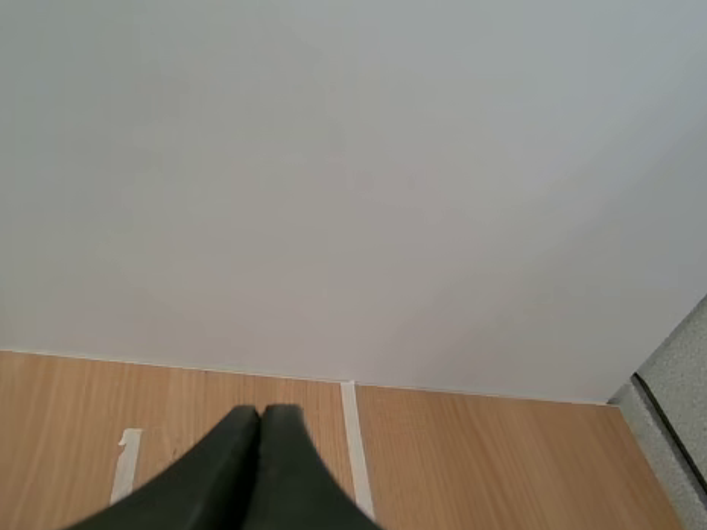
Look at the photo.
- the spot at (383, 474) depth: 0.443m
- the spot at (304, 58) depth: 0.307m
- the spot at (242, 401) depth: 0.458m
